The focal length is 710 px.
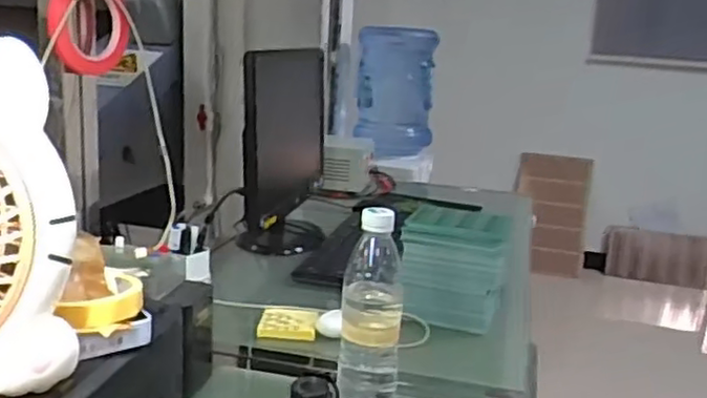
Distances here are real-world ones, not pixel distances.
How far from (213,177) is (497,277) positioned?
0.96m

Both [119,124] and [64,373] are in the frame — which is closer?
[64,373]

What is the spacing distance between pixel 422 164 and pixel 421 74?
0.899 feet

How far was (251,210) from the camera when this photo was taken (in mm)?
1151

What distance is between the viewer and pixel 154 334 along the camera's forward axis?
24.91 inches

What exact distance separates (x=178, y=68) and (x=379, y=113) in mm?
543

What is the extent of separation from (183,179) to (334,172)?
0.40 metres

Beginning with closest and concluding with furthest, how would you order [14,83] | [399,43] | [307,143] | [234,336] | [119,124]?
1. [14,83]
2. [234,336]
3. [307,143]
4. [119,124]
5. [399,43]

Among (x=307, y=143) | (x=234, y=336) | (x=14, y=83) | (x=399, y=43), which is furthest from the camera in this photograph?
(x=399, y=43)

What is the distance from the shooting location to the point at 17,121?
49.1cm

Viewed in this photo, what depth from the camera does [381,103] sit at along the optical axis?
76.23 inches

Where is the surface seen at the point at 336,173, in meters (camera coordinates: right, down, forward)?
(-0.041, -0.059, 1.665)

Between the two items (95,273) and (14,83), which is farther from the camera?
(95,273)

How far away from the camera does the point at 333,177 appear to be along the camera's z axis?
1.67m

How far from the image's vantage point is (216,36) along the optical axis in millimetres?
1739

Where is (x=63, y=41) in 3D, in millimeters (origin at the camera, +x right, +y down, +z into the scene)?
(-322, -175, 789)

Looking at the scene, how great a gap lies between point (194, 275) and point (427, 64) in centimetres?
123.1

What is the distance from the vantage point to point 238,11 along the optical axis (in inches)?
67.85

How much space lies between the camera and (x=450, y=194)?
1830 mm

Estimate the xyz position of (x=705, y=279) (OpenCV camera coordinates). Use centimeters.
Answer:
(116.8, 26.8, 235.3)

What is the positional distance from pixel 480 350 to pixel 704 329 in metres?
1.72

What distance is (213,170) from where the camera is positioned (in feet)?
5.75

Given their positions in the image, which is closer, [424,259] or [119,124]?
[424,259]
